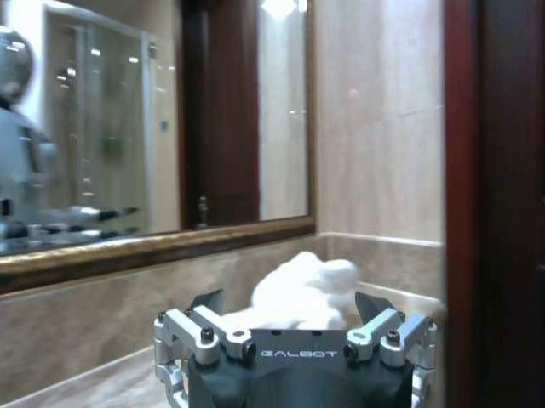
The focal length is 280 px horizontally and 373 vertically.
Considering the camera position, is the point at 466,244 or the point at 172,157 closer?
the point at 466,244

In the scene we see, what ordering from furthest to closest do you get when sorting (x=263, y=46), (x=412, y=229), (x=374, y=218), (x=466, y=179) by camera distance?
(x=263, y=46) → (x=374, y=218) → (x=412, y=229) → (x=466, y=179)

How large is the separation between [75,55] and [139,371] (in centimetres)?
99.9

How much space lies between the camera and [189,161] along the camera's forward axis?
169.9 centimetres

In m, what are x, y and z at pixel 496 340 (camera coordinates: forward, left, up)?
(0.773, -0.624, -0.280)

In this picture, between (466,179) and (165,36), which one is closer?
(466,179)

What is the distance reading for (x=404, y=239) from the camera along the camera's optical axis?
2.747 feet

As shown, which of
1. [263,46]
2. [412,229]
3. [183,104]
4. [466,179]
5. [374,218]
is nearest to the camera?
[466,179]

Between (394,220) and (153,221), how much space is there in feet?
5.46

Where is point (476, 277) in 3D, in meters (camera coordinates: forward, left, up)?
(0.721, -0.531, -0.137)

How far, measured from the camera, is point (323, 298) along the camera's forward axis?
582mm

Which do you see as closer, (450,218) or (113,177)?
(450,218)

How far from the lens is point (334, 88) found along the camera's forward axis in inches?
39.90

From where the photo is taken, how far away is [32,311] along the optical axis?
0.44m

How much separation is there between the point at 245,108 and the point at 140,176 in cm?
98.3

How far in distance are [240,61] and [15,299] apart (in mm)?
1237

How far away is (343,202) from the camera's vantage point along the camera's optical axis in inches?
38.86

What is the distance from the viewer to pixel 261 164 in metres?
1.25

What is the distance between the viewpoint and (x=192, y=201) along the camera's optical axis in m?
1.71

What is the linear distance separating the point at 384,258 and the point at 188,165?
124.1 centimetres

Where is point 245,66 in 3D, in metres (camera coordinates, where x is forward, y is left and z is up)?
(1.374, 0.141, 0.525)

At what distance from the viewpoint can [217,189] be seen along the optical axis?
159.3cm

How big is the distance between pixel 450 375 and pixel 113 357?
0.83 metres
